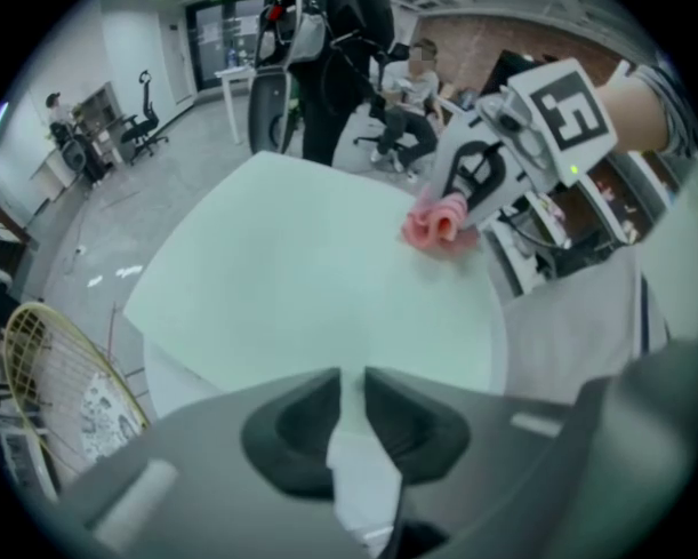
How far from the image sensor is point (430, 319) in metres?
0.14

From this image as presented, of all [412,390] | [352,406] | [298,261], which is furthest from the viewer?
[298,261]

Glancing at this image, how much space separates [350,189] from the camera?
183mm

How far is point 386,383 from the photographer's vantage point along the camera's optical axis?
8.3 centimetres

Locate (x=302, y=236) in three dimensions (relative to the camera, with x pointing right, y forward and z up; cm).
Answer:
(-4.1, 14.6, 3.8)

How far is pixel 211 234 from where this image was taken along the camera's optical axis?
0.13 metres

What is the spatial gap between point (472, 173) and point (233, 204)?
2.54 meters

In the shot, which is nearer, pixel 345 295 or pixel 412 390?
pixel 412 390

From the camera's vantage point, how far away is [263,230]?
5.60 inches

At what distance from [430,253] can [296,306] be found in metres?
0.13

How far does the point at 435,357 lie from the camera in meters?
0.13

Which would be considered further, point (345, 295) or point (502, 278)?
point (502, 278)

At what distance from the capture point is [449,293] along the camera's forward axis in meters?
0.15

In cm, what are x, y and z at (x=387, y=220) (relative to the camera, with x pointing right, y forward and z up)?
(4.0, 17.1, 6.1)

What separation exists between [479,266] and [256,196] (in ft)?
0.83

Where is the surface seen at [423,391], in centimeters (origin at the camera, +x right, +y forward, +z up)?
(3.2, 6.4, -4.9)

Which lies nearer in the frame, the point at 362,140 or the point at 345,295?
the point at 345,295

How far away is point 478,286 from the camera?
0.520 ft

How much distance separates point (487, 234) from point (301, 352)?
200.1cm

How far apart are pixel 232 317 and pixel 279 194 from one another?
0.12 meters

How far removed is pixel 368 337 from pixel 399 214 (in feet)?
0.44

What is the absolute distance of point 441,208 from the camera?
0.459 feet

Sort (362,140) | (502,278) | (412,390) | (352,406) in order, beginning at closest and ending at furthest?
(412,390) < (352,406) < (502,278) < (362,140)
